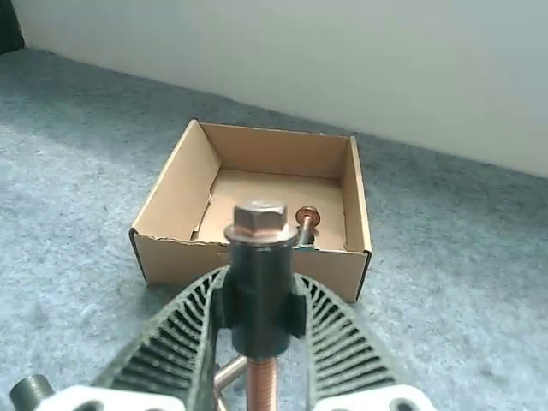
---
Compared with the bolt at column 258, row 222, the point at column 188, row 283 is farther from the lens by 170 mm.
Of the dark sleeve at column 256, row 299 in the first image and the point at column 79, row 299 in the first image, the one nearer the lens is the dark sleeve at column 256, row 299 in the first image.
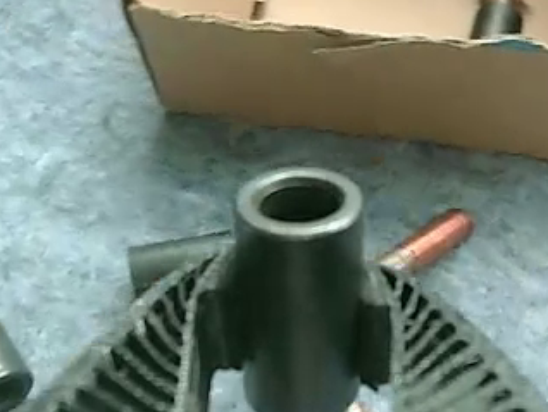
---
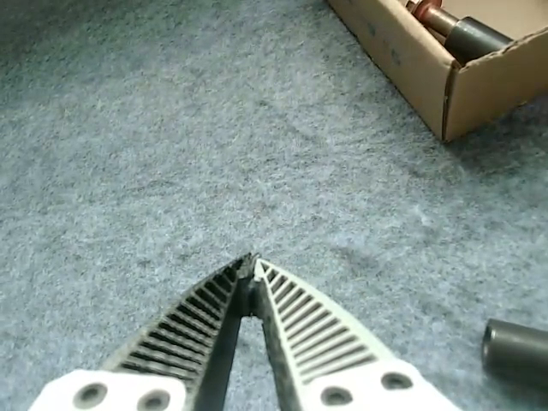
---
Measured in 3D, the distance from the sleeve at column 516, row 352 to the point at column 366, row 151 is 106 mm.
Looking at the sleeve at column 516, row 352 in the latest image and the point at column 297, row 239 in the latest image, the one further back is the point at column 297, row 239 in the latest image.
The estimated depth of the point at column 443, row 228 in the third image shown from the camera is 165 mm.
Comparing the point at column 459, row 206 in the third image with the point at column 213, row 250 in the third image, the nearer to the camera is the point at column 459, row 206 in the third image.
